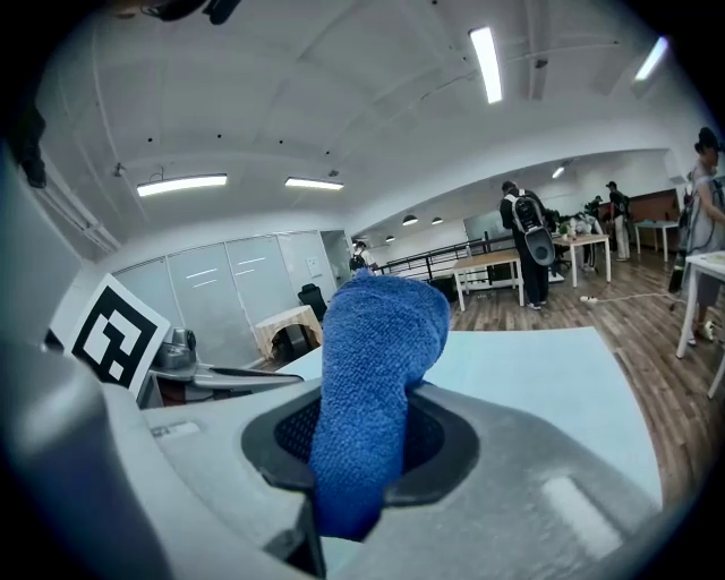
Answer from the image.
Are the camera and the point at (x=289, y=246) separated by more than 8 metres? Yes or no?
no
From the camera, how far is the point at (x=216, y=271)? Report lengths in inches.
94.2 inches
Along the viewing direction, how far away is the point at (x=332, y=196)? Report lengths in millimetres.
4233 millimetres
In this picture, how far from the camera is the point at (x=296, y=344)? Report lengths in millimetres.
3060 millimetres
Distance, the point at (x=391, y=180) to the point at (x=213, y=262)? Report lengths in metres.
3.988 metres
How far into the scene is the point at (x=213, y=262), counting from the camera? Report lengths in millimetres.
2361 millimetres
